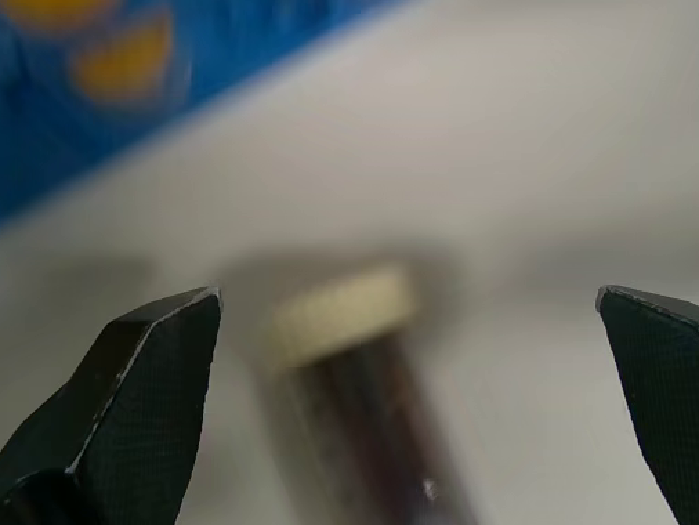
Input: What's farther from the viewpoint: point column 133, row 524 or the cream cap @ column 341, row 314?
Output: cream cap @ column 341, row 314
